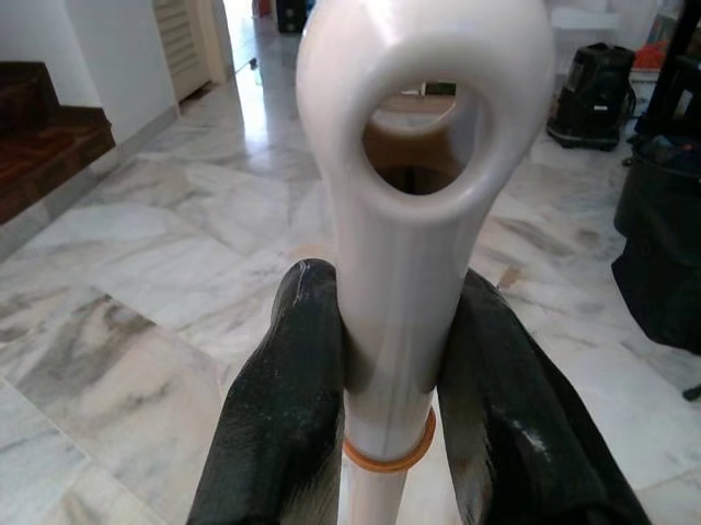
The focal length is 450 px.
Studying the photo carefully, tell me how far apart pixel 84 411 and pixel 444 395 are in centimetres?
111.7

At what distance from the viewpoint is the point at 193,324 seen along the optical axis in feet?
3.890

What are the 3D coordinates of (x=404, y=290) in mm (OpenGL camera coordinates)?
(7, -4, -66)

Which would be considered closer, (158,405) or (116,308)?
(158,405)

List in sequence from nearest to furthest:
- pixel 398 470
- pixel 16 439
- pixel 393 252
pixel 393 252 → pixel 398 470 → pixel 16 439

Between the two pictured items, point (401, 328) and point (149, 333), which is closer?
point (401, 328)

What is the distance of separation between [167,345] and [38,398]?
28.3cm

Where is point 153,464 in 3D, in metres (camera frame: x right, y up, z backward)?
(-0.397, -0.400, -0.882)

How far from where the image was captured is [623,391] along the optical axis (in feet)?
3.290

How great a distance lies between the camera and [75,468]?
878mm

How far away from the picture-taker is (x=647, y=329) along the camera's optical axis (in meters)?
1.136

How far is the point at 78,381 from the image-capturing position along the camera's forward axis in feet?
3.410

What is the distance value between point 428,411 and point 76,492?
3.276 ft

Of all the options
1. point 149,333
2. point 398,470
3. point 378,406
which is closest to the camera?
point 378,406

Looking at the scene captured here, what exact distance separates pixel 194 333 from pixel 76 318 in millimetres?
341

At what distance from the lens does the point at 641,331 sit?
1.150 metres

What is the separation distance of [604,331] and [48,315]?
1473 mm

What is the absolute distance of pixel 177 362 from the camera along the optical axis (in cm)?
107.9

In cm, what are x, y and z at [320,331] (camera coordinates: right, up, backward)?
(-0.5, -1.1, -6.9)

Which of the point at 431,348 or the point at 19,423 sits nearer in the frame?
the point at 431,348

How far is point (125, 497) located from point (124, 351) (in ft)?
1.238

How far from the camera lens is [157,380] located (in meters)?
1.040

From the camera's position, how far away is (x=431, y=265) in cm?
6.4
